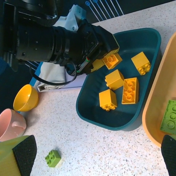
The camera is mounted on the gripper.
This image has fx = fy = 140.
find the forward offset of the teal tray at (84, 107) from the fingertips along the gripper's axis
23.3 centimetres
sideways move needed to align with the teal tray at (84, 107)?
left 3.3 centimetres
